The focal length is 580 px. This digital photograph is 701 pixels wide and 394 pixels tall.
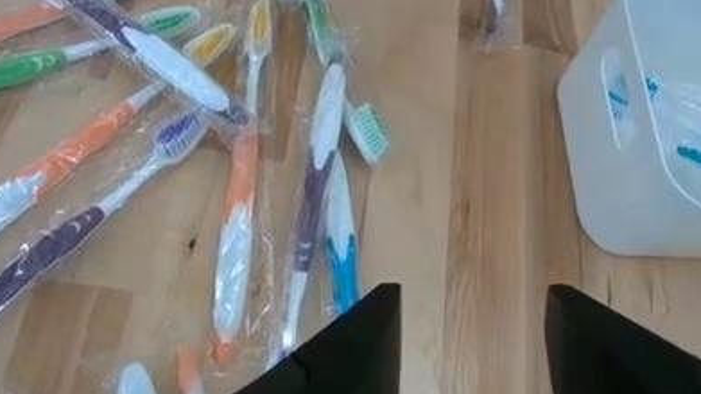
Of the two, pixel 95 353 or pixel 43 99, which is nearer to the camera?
pixel 95 353

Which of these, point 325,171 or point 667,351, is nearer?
point 667,351

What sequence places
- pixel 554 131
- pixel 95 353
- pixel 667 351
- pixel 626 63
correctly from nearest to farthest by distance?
pixel 667 351
pixel 95 353
pixel 626 63
pixel 554 131

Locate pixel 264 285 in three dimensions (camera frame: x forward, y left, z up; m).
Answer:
(0.266, 0.038, -0.040)

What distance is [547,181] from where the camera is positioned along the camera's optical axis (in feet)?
1.058

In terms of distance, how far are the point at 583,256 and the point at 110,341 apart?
23.4 centimetres

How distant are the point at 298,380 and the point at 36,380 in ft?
0.688

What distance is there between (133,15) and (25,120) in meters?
0.074

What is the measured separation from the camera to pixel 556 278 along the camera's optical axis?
0.299 metres

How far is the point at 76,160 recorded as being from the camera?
0.898 feet

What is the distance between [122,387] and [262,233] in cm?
8.5

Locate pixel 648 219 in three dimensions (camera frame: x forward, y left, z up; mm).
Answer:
(264, -143, -11)

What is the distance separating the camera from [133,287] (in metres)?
0.259

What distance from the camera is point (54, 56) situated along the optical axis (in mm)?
290

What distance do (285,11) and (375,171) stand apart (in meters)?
0.100

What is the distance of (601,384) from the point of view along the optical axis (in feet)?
0.248

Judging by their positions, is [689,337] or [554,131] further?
[554,131]

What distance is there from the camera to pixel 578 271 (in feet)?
0.994

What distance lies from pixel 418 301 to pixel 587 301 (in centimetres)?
19.1

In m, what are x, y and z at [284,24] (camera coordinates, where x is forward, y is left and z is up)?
(0.324, 0.035, 0.094)

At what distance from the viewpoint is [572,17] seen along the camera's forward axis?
0.379 meters

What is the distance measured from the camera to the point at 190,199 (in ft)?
0.916

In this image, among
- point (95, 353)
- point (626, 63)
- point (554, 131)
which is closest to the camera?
point (95, 353)
